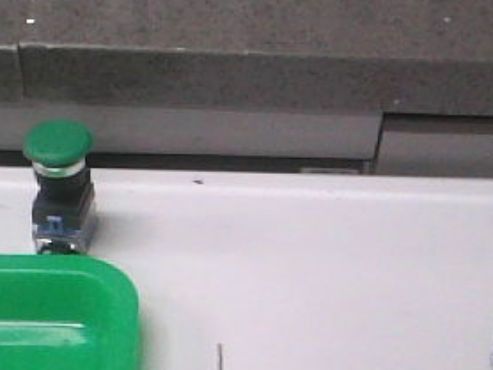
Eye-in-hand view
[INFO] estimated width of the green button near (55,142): 36 mm
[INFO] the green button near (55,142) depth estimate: 479 mm
